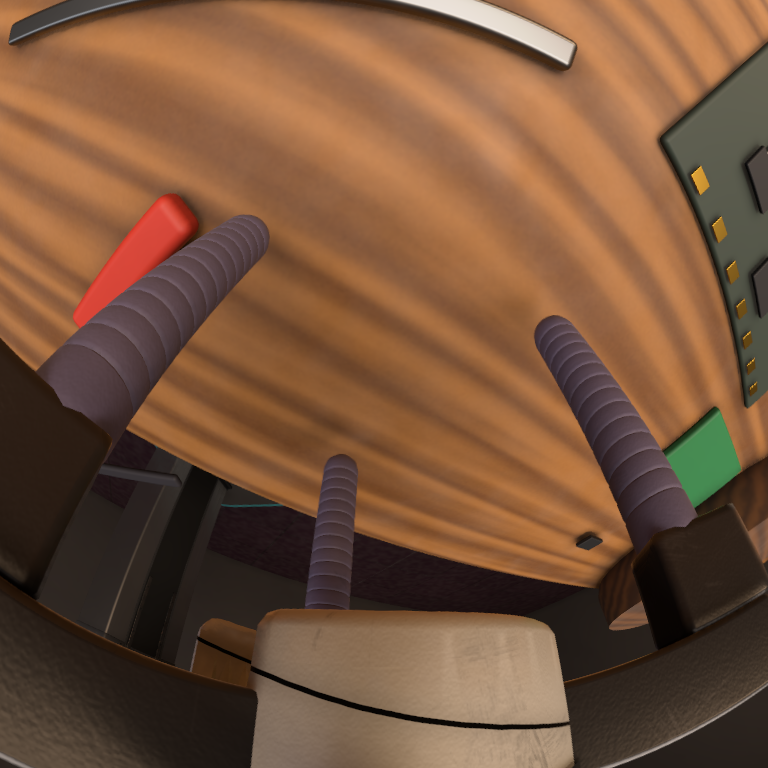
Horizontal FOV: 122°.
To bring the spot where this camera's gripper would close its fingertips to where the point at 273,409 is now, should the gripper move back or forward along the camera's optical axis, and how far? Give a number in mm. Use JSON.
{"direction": "forward", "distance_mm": 45}

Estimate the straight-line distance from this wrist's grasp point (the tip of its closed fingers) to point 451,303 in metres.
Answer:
0.036

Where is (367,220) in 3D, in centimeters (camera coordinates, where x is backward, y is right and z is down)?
(-12.6, -0.6, -6.2)

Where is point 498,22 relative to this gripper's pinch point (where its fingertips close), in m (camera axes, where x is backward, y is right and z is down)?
(0.069, 0.038, -0.106)

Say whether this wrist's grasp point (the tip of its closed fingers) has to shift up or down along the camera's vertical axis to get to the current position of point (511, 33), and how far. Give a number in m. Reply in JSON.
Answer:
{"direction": "up", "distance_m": 0.103}

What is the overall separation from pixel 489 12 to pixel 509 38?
0.012 metres

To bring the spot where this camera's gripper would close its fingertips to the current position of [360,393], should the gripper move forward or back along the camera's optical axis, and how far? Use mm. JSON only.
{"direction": "forward", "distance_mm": 37}

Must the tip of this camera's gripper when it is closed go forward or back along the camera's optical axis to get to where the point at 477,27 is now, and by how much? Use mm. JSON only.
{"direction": "back", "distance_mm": 67}

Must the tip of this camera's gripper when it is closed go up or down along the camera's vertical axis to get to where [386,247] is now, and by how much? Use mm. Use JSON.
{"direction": "up", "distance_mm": 40}

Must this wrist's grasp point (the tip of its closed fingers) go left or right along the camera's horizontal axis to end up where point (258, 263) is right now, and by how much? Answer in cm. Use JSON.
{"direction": "left", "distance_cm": 5.1}

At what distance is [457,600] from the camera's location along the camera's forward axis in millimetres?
2404

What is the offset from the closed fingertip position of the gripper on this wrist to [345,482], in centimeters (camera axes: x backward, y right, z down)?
(-1.8, -1.7, 5.7)

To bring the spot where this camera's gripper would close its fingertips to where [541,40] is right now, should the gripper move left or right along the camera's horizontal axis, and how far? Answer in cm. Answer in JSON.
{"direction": "right", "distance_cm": 5.3}

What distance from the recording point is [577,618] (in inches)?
92.04

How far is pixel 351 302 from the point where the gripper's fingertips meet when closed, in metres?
0.026

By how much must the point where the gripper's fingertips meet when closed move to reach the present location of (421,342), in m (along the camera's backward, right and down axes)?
(-0.018, 0.017, -0.006)

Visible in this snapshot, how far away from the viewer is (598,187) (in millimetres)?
111

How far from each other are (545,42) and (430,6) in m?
0.040

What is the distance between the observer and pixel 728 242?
10.8 cm
